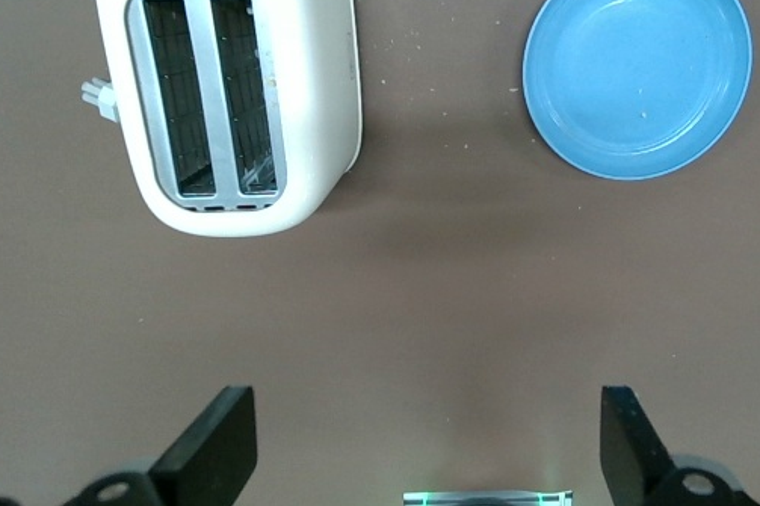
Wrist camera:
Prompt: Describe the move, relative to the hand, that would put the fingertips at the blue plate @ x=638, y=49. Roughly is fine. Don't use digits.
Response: sixteen centimetres to the right / fourteen centimetres up / thirty-seven centimetres forward

